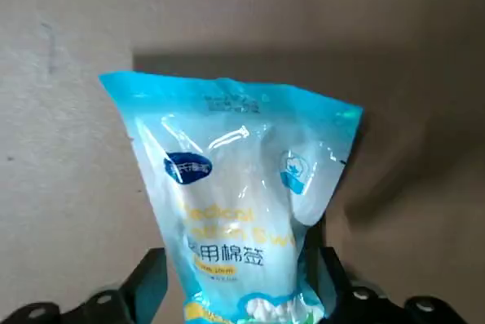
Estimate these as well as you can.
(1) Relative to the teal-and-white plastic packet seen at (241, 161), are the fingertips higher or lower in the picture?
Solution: lower
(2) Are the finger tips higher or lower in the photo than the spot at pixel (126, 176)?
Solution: lower
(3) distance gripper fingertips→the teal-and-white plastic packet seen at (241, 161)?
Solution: ~51 millimetres
